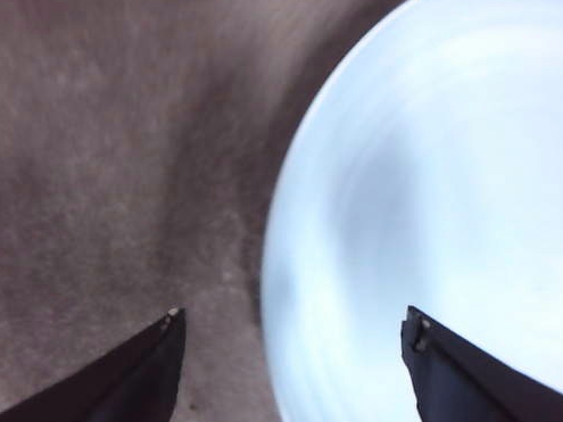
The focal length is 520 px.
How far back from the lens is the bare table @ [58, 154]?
Estimated at 15.4 centimeters.
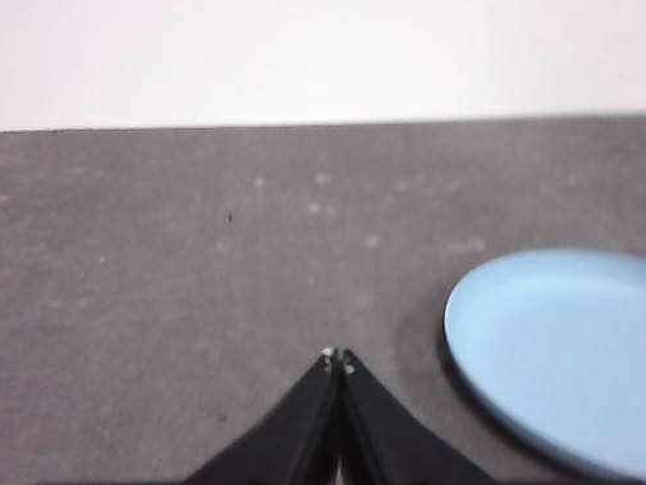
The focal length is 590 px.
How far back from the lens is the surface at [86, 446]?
Estimated at 28.7 centimeters.
